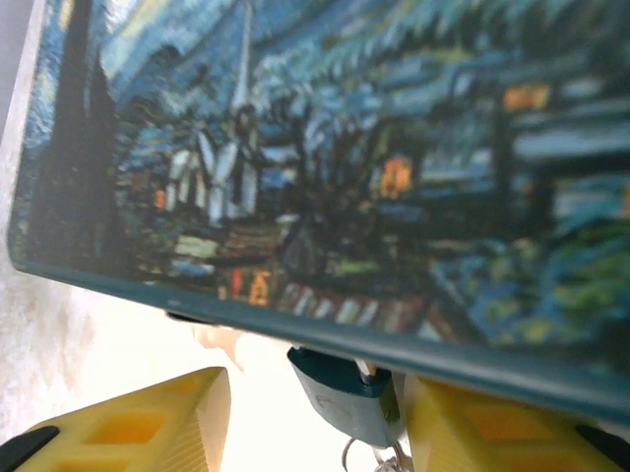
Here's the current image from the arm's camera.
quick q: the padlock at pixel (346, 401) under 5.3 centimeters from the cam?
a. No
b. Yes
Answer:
a. No
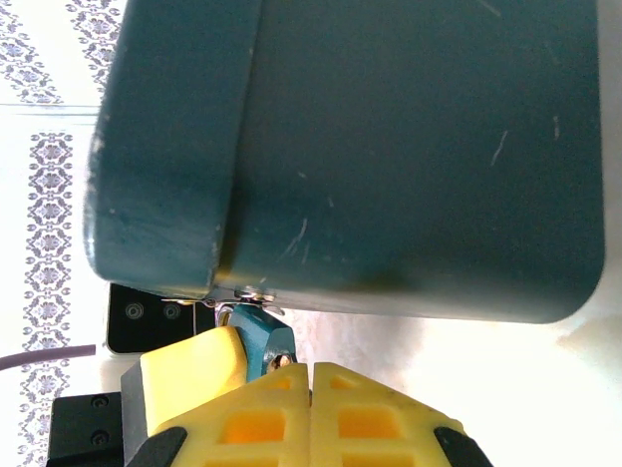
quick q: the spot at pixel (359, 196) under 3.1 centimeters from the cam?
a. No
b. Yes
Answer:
a. No
